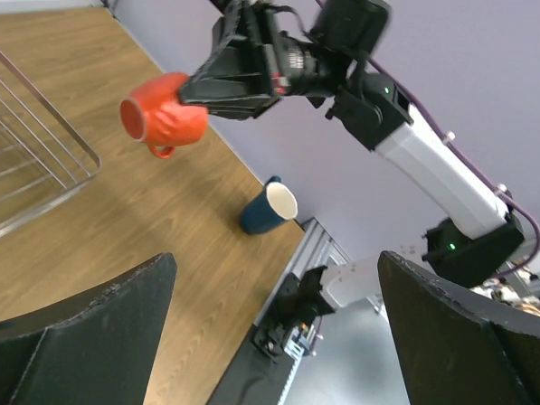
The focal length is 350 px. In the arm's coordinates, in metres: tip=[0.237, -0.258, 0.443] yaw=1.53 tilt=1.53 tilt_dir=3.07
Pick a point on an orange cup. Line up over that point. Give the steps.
Orange cup: pixel (155, 117)
Spot straight below the gripper: (46, 401)
Error right in the image: about -0.045 m, after correcting for the viewing angle (in raw pixels, the point is right of the landing spot)
Error up in the image: about 0.164 m
Image right, in the arm's axes = (cos(yaw), sin(yaw)) = (cos(1.53), sin(1.53)) = (0.041, 0.999)
Image up, in the arm's axes = (-sin(yaw), cos(yaw)) = (-0.999, 0.041)
Move = error right * image right + error up * image up = -0.045 * (0.041, 0.999) + 0.164 * (-0.999, 0.041) = (-0.166, -0.038) m
Target = tip + move = (0.237, -0.258) + (-0.166, -0.038) = (0.071, -0.296) m
Distance to move = sqrt((-0.166)^2 + (-0.038)^2) = 0.170 m
Lined up already (within 0.02 m)? 0.170 >= 0.02, so no
